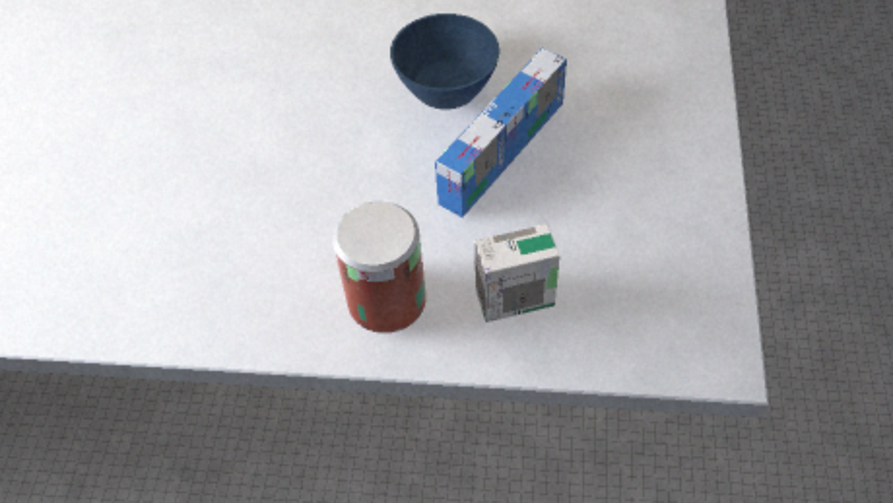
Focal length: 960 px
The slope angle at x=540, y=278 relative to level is 90°.
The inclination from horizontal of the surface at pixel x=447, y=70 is 1°.
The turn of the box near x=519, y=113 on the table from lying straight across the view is 54°.
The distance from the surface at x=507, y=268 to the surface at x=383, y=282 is 10.7 cm.
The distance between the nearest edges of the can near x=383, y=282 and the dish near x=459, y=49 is 19.0 cm.
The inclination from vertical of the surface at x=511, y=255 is 88°.
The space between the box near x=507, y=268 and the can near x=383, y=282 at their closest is 4.7 cm.
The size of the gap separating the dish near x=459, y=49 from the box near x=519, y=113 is 3.3 cm.
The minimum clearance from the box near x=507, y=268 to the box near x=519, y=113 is 8.7 cm.
